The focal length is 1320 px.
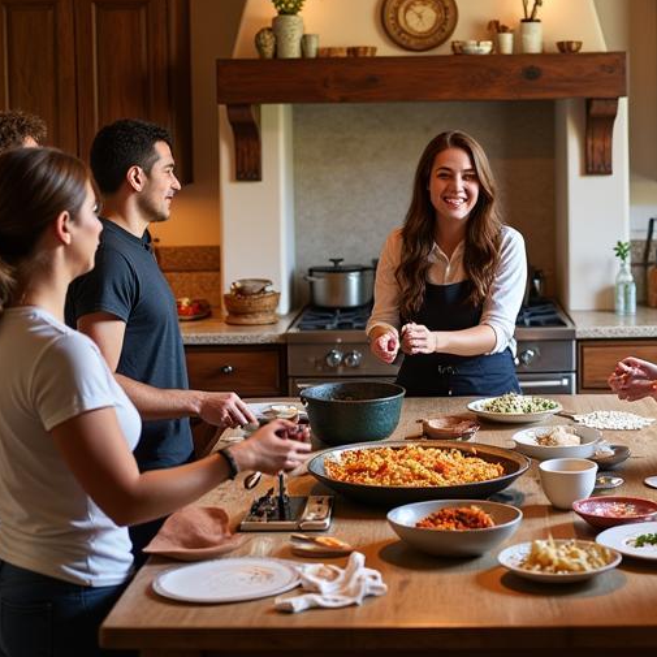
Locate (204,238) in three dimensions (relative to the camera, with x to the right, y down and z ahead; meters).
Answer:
(-0.56, -0.41, 6.02)

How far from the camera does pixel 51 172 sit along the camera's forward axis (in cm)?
214

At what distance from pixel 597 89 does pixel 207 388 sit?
1965 mm

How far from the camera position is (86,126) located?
18.3 feet

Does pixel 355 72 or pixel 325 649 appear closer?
pixel 325 649

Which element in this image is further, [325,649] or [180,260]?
[180,260]

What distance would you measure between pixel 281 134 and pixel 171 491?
12.0 ft

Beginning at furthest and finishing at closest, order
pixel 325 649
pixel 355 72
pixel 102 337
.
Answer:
pixel 355 72 > pixel 102 337 > pixel 325 649

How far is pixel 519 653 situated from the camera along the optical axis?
81.4 inches

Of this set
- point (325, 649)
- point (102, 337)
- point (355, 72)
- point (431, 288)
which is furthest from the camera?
point (355, 72)

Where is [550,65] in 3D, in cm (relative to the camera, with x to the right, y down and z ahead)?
(89, -105, 521)

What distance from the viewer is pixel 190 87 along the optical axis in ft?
19.1

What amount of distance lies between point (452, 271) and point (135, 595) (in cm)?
187

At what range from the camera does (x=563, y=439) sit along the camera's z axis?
2.89 m

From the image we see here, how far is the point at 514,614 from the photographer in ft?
6.66

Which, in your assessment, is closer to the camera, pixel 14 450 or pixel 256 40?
pixel 14 450

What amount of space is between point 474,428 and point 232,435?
1.81 ft

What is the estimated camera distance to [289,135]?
5865 millimetres

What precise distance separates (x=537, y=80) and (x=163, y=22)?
158 centimetres

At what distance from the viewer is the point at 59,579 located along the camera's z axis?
220cm

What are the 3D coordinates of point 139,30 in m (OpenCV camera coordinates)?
(-0.79, -1.24, 5.52)

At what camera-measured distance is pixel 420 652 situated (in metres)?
2.08

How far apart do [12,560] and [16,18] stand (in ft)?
12.4
